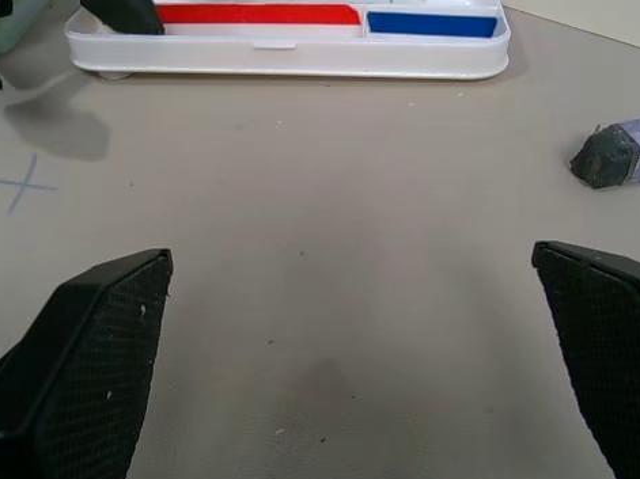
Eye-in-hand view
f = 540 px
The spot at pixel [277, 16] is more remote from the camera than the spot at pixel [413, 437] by 12.9 centimetres.
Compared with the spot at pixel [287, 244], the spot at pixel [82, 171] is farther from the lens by 2.9 centimetres.
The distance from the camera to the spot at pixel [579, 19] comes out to 27.5 centimetres.
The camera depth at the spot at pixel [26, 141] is 20.9 centimetres.
